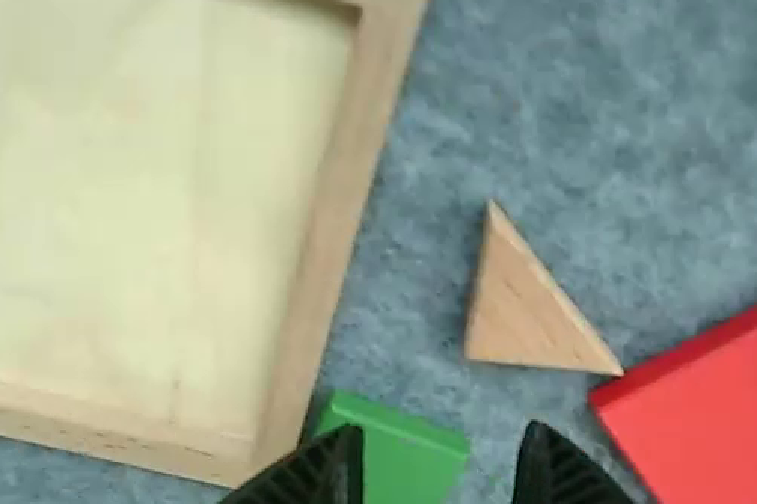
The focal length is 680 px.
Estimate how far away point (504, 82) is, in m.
0.127
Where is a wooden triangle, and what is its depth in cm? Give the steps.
Location: (527, 319)
Endpoints: (466, 357), (558, 285)
Span in pixels = sqrt((558 - 466)^2 + (357 - 285)^2) = 117 px
Real span: about 2.4 cm
Distance from the camera = focal length * real span / span in pixels = 680 * 2.4 / 117 = 13.9 cm
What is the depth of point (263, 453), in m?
0.158
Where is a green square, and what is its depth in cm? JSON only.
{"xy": [395, 473], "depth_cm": 15.9}
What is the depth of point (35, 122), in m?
0.131
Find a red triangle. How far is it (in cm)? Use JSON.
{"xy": [732, 409], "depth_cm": 14.7}
